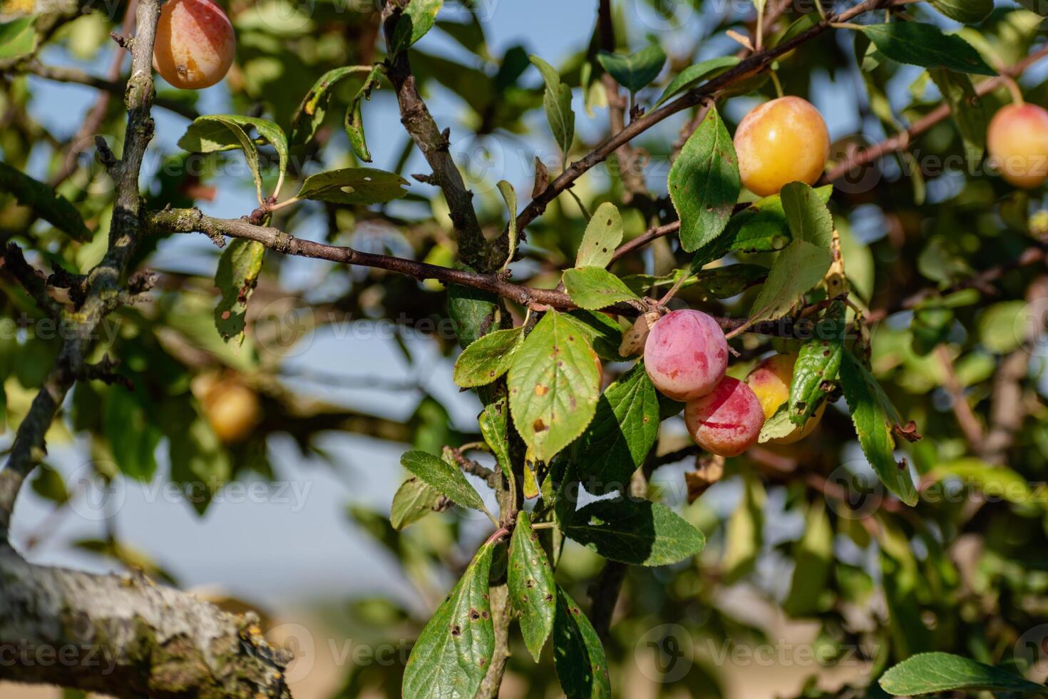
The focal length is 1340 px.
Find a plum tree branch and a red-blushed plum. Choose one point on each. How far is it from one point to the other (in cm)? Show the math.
Plum tree branch: at (396, 266), depth ~ 40.1 cm
Red-blushed plum: at (781, 145), depth ~ 45.1 cm
Difference in the image plane ~ 13.3 cm
Depth difference = 45.1 - 40.1 = 5.0 cm
Total distance = sqrt(difference in the image plane**2 + depth difference**2) = sqrt(13.3**2 + 5.0**2) = 14.2 cm
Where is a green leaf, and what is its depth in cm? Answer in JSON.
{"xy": [553, 386], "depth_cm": 37.1}
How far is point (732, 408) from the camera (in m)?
0.402
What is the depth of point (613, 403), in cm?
39.8
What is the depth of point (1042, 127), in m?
0.600
